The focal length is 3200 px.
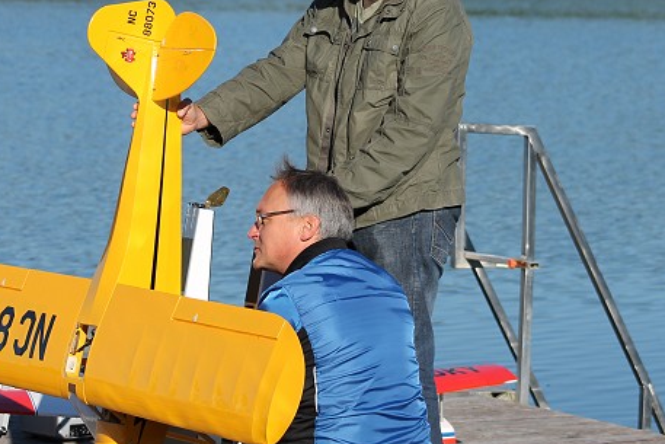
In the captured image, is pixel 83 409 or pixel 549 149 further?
pixel 549 149

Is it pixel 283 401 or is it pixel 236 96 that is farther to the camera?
pixel 236 96

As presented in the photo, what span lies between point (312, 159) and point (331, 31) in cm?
32

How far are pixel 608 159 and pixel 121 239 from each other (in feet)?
89.7

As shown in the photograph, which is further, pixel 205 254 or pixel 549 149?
pixel 549 149

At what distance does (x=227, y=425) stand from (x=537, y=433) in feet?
15.4

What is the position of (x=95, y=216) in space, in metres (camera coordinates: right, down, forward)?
(-1.97, -0.05, 26.65)

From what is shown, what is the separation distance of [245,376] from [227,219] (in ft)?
64.3

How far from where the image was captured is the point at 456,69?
24.8 ft

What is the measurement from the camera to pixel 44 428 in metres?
9.97

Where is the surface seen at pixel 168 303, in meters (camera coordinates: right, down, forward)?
(-0.34, 0.17, 6.60)

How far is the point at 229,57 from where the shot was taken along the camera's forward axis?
5302 centimetres

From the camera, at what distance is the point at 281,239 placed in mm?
6675

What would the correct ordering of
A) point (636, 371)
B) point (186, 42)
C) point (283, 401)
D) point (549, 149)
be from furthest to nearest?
1. point (549, 149)
2. point (636, 371)
3. point (186, 42)
4. point (283, 401)

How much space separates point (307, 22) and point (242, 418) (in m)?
2.00

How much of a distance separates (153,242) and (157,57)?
1.36 feet

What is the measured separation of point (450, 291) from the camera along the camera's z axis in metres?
20.2

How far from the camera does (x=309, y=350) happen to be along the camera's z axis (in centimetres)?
630

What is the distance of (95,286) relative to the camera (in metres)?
6.92

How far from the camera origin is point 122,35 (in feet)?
23.5

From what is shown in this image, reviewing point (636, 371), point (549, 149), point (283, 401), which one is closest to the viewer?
point (283, 401)

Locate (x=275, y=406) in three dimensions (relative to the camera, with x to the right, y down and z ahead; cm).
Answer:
(-11, 35, 608)

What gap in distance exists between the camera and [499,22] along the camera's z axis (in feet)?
244
